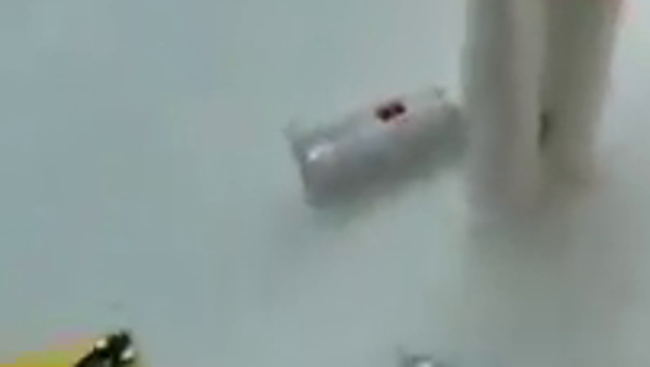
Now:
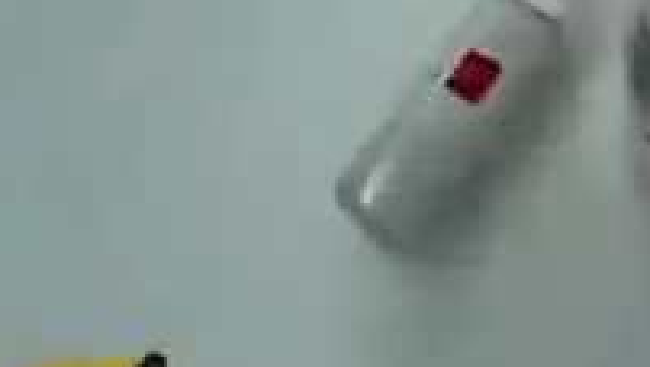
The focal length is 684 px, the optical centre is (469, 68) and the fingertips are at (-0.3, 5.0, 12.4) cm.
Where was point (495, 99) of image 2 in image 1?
[400, 131]
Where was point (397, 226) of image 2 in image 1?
[317, 177]
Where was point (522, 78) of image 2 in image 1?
[427, 131]
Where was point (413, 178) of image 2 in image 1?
[340, 158]
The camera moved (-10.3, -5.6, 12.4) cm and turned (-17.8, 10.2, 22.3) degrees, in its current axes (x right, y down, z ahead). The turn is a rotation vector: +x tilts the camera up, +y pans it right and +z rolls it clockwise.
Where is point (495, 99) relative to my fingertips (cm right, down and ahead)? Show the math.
Same point in image 1: (400, 131)
Lens distortion: small
Without the rotation = (400, 131) rotated by (17.8, -10.2, -22.3) degrees = (262, -33)
Shift in x = 262 - 495 = -233 px
Pixels from centre = 262 - 469 = -207 px
Depth = (focal length * move right - pixels from centre * move ahead) / shift = (684 * (-10.3) - (-207) * 12.4) / (-233) = (-7045.2 - (-2566.8)) / (-233) = -4478.4 / (-233) = 19.2 cm
Right of the camera = (x - centre x) * depth / focal length = (495 - 469) * 19.2 / 684 = 0.7 cm
Down from the camera = (y - centre y) * depth / focal length = (99 - 68) * 19.2 / 684 = 0.9 cm
From the fingertips = (right, down, depth) - fingertips = (0.7, 0.9, 19.2) - (-0.3, 5.0, 12.4) = (1.0, -4.1, 6.8) cm
Would closing now pinch that exact spot? no
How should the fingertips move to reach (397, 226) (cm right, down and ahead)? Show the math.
Same point in image 1: (317, 177)
Lens distortion: small
Without the rotation = (317, 177) rotated by (17.8, -10.2, -22.3) degrees = (202, 44)
Shift in x = 202 - 397 = -195 px
Pixels from centre = 202 - 469 = -267 px
Depth = (focal length * move right - pixels from centre * move ahead) / shift = (684 * (-10.3) - (-267) * 12.4) / (-195) = (-7045.2 - (-3310.8)) / (-195) = -3734.4 / (-195) = 19.2 cm
Right of the camera = (x - centre x) * depth / focal length = (397 - 469) * 19.2 / 684 = -2.0 cm
Down from the camera = (y - centre y) * depth / focal length = (226 - 68) * 19.2 / 684 = 4.4 cm
From the fingertips = (right, down, depth) - fingertips = (-2.0, 4.4, 19.2) - (-0.3, 5.0, 12.4) = (-1.7, -0.6, 6.8) cm
Would closing now pinch that exact spot? no
